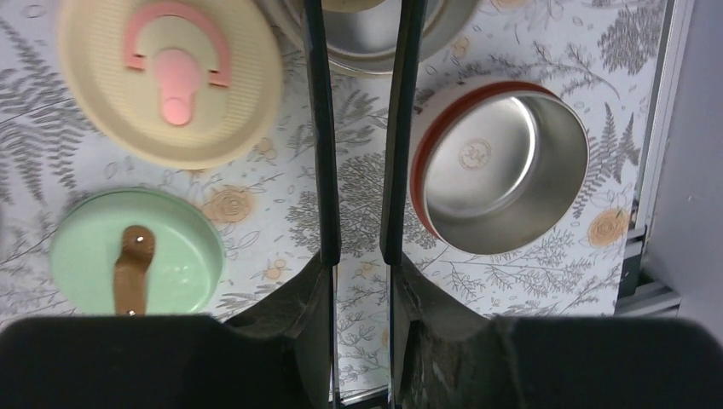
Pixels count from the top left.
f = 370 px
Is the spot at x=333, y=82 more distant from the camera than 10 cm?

yes

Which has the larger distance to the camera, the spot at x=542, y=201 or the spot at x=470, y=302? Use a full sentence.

Comparing the spot at x=542, y=201 with the spot at x=470, y=302, the object at greater depth is the spot at x=470, y=302.

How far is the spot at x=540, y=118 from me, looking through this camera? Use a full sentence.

The range from the camera to the spot at x=540, y=118 is 25.6 cm.

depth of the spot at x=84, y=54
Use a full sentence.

From where the picture was taken, the spot at x=84, y=54 is about 19.4 cm away.

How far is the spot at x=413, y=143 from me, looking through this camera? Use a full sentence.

In camera coordinates, the spot at x=413, y=143 has a depth of 23.7 cm.

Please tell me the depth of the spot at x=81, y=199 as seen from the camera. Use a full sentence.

Along the camera's viewing axis, the spot at x=81, y=199 is 24.4 cm out.

